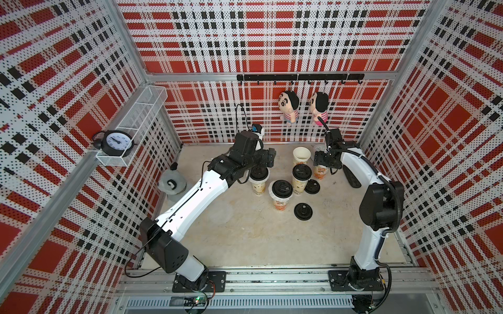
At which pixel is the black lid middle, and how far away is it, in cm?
(282, 188), 81.1 cm
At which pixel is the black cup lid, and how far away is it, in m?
(259, 172), 0.863 m
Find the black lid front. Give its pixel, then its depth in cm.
(303, 211), 92.6 cm
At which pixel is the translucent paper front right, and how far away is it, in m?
(273, 195), 0.809 m
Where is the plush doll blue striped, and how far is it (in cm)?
(288, 105), 93.3 cm
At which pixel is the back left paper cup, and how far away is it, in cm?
(300, 154), 97.7 cm
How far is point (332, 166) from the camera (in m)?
0.856
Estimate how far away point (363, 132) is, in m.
1.204
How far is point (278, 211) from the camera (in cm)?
92.7
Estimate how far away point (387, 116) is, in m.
1.030
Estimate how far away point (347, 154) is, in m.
0.649
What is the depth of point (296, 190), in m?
0.959
